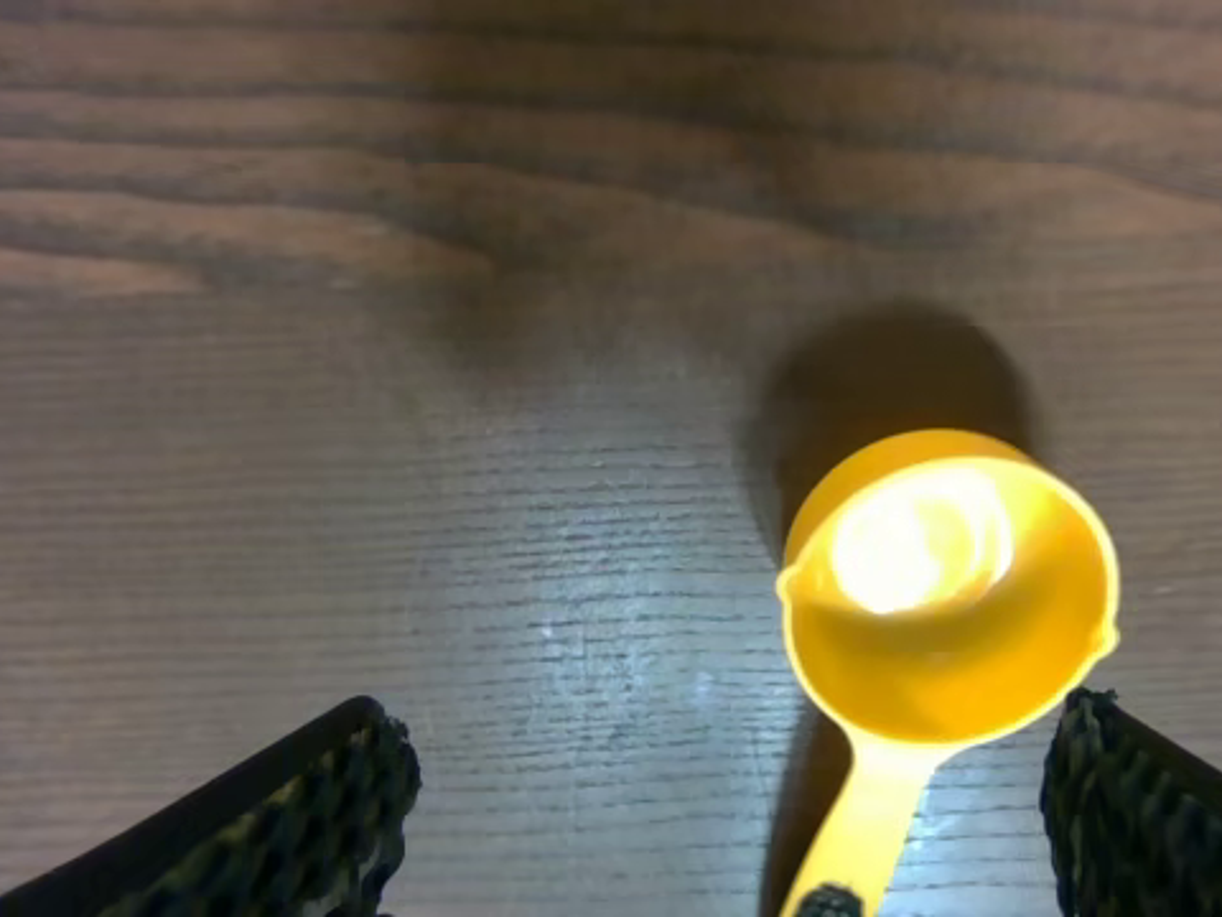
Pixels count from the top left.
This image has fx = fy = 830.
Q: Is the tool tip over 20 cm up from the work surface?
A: No.
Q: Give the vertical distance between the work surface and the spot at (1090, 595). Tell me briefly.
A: It's 2.7 cm up.
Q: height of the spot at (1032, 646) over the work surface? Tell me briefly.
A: Its height is 1.9 cm.
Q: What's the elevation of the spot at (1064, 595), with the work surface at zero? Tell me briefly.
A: It's 2.1 cm up.
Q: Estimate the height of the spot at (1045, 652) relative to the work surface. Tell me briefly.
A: Its height is 2.2 cm.
